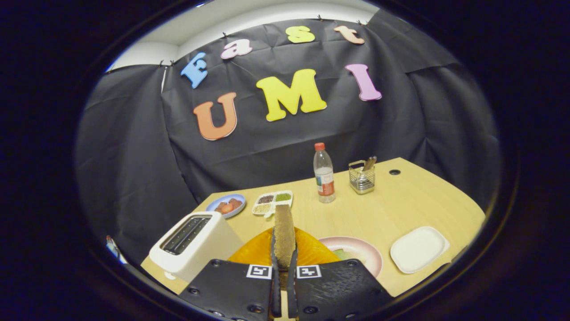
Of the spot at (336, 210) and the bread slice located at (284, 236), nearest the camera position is the bread slice located at (284, 236).
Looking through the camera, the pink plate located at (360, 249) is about 9 inches away.
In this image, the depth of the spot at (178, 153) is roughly 31 inches.
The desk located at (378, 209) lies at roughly 14 inches from the camera.
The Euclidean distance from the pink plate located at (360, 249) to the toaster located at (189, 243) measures 14 inches.
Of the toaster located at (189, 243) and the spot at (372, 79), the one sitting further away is the spot at (372, 79).
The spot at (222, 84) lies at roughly 29 inches from the camera.
